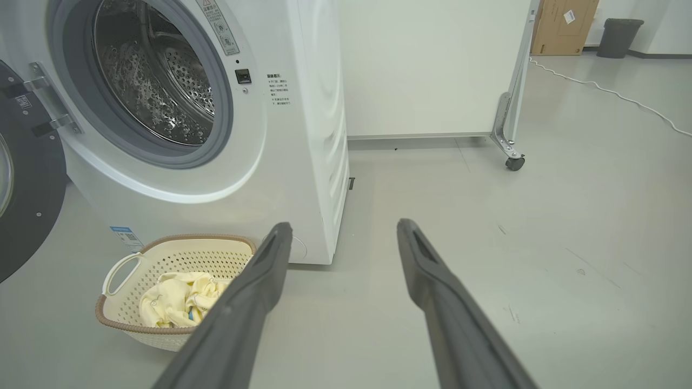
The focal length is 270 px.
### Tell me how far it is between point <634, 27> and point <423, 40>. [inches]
The actual distance between point <634, 27> and point <423, 40> is close to 108.4 inches.

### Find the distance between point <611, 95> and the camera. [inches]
Point <611, 95> sits 58.8 inches from the camera.

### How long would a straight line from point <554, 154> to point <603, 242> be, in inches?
The distance from point <554, 154> to point <603, 242> is 18.9 inches.

